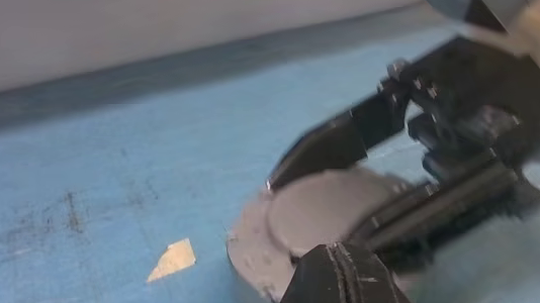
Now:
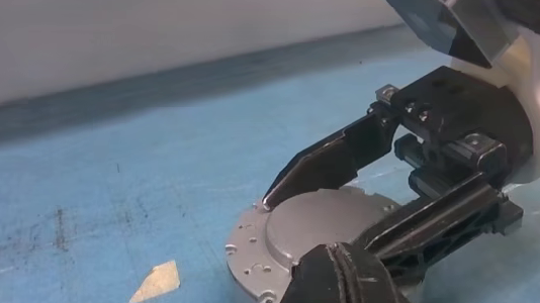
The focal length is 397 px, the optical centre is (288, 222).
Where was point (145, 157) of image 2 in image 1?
[149, 141]
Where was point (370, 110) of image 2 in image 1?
[380, 86]
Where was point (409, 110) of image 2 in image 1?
[418, 85]
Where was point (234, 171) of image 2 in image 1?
[239, 153]
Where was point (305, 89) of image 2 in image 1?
[304, 72]
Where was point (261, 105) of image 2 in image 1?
[261, 89]
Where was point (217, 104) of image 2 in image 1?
[217, 88]
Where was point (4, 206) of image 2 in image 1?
[13, 191]
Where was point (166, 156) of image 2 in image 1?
[170, 139]
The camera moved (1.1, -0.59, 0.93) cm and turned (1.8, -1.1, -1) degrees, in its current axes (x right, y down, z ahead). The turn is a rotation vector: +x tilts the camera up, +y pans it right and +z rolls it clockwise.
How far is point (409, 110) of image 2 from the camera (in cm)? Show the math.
In image 1: (418, 85)
Lens distortion: small
With the camera's turn undone = (418, 85) rotated by (-1.8, 1.1, 1) degrees = (427, 100)
Parallax in x = 427 − 409 = 18 px
Pixels from centre = 427 − 288 = 139 px
Depth = (focal length × move right − pixels from centre × move ahead) / parallax = (397 × 1.1 − 139 × 0.93) / 18 = (436.7 − 129.27) / 18 = 307.43 / 18 = 17.1 cm
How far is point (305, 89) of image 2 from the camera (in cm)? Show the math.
In image 1: (304, 72)
Lens distortion: small
With the camera's turn undone = (304, 72) rotated by (-1.8, 1.1, 1) degrees = (314, 86)
Parallax in x = 314 − 305 = 9 px, too small to triangulate
Estimated depth ≈ 48.0 cm
